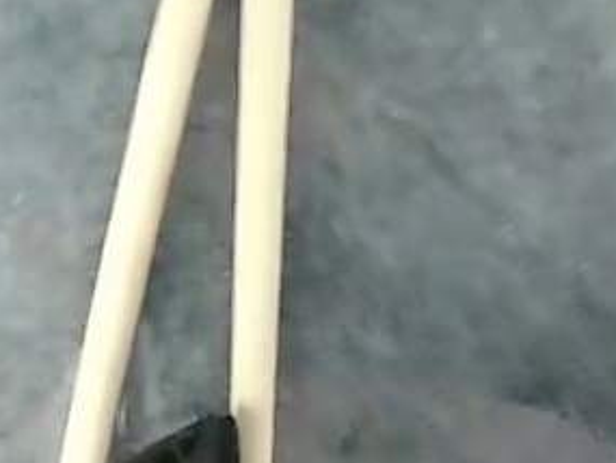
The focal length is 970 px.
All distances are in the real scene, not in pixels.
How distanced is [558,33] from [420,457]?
2.17 inches

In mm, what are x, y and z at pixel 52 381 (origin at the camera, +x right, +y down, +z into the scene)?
(-32, 19, 122)

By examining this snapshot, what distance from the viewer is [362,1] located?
4.28 inches

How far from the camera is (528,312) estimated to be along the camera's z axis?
0.119 metres

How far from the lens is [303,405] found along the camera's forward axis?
0.403 ft

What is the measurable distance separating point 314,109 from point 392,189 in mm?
13

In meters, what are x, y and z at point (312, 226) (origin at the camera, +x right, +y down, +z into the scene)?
(0.001, -0.001, 0.116)

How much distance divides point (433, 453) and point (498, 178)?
0.121 feet

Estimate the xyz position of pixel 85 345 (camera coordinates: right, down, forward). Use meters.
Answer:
(-0.027, 0.014, 0.116)

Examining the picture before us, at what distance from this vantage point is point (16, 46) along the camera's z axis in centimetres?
11.0

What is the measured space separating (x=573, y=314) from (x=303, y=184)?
3.7 centimetres

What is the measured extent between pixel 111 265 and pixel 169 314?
0.011 metres

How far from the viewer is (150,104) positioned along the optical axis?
0.108 metres

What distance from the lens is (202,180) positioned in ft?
0.375

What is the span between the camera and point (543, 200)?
0.378ft

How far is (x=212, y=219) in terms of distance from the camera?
4.56 inches

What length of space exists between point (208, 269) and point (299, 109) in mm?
22

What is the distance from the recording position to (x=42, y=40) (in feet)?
0.360
